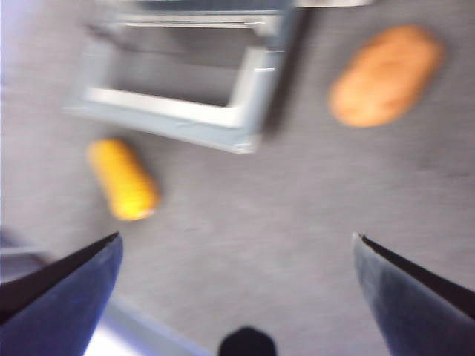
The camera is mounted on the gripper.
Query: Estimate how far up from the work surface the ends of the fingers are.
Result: About 21.4 cm.
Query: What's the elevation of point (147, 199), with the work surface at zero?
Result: About 2.2 cm.
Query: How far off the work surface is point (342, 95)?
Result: About 5.2 cm.
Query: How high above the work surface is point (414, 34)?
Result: About 4.5 cm.
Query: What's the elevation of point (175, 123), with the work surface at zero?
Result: About 4.0 cm.
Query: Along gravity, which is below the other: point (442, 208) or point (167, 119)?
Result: Point (442, 208).
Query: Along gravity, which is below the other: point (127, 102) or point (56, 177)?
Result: Point (56, 177).
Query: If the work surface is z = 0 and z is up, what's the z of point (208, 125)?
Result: About 4.1 cm.
